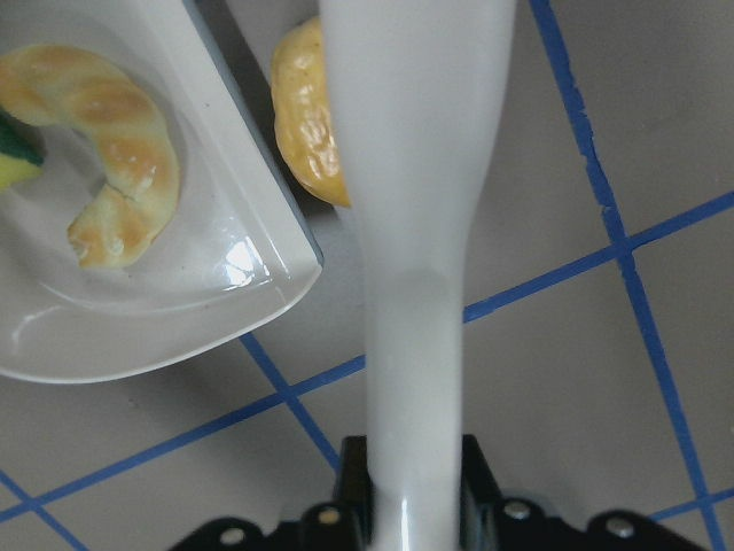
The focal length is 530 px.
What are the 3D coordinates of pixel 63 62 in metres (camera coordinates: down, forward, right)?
(-0.101, 0.253, -0.149)

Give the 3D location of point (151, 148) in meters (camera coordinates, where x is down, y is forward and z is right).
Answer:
(-0.063, 0.269, -0.113)

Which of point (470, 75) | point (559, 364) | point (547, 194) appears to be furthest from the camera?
point (559, 364)

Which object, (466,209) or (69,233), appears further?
(69,233)

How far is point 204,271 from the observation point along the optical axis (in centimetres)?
32.8

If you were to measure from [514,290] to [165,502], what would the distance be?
0.318 metres

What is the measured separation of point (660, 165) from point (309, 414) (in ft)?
0.918

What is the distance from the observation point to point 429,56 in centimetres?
12.3

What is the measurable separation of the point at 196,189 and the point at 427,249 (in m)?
0.216

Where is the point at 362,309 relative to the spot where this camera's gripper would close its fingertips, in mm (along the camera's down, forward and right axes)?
(-36, 185, -18)

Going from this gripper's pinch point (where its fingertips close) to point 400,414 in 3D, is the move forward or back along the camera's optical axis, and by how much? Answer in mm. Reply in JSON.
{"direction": "back", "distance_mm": 26}

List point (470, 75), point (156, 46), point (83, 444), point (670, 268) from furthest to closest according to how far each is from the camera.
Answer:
point (83, 444) → point (670, 268) → point (156, 46) → point (470, 75)

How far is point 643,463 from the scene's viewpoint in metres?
0.405

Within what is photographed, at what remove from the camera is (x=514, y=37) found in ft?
0.904

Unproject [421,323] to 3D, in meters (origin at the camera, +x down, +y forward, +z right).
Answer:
(0.013, 0.132, 0.012)

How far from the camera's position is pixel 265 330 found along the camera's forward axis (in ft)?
1.156

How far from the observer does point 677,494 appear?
0.419 m

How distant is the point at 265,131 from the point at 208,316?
11.9cm

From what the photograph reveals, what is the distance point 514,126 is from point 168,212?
0.197m

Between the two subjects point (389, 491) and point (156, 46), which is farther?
point (156, 46)

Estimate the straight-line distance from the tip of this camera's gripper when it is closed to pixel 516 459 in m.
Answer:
0.275

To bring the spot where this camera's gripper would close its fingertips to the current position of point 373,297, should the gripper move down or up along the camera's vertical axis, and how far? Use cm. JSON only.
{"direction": "up", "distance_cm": 5.3}

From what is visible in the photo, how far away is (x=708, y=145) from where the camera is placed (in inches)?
11.82

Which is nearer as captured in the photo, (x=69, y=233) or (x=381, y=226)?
(x=381, y=226)

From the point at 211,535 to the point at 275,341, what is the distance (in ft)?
0.836

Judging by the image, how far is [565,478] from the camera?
1.349 feet

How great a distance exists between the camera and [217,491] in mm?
417
